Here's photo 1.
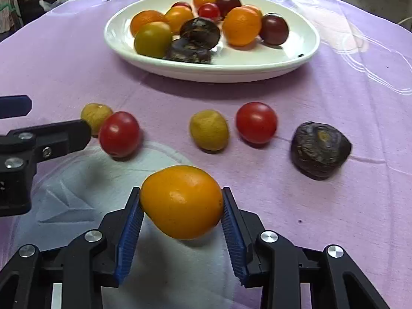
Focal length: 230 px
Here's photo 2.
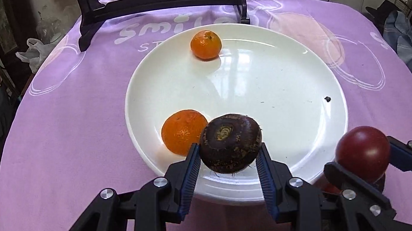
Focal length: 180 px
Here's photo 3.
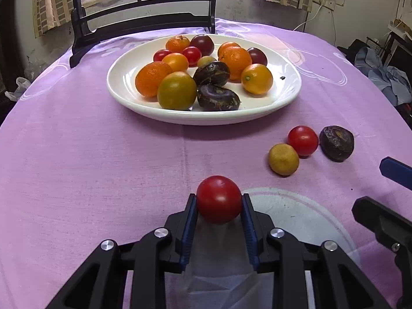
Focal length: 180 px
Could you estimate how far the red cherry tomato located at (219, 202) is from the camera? Depth: 104 mm.
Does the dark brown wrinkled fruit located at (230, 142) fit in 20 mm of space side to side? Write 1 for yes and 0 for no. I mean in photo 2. 0
